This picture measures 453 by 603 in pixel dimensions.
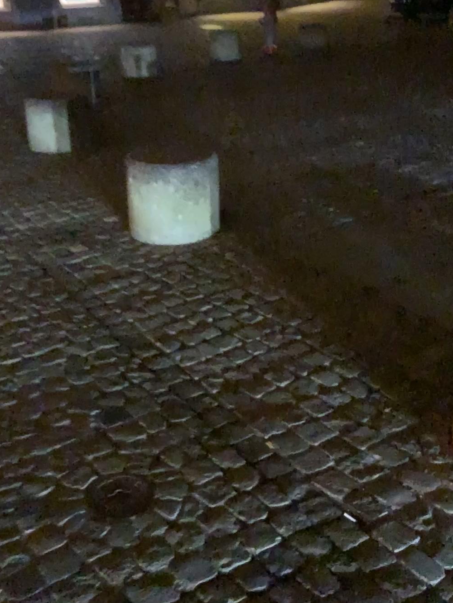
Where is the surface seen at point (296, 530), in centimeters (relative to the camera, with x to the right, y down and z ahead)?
(18, 58, 187)

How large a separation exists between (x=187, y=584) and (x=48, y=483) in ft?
1.74

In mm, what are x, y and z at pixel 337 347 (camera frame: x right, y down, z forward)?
(412, 171, 2714)

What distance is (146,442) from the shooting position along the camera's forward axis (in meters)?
2.19

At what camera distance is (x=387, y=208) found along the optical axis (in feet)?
13.4

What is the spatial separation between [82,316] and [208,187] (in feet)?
3.71

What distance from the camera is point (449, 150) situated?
5.01 meters

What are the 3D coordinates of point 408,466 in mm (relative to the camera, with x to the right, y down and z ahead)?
(517, 468, 2090)

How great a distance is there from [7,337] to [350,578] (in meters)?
1.64

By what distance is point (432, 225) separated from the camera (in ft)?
12.5

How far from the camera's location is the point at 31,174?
4849 mm

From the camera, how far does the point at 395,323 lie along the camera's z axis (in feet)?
9.40

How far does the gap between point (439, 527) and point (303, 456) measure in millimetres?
432

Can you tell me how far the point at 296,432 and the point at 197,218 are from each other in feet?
5.63

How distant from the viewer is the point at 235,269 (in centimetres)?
338

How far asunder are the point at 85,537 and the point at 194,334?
113 centimetres

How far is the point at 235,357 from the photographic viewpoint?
2656 mm

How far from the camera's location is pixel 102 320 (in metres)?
2.93
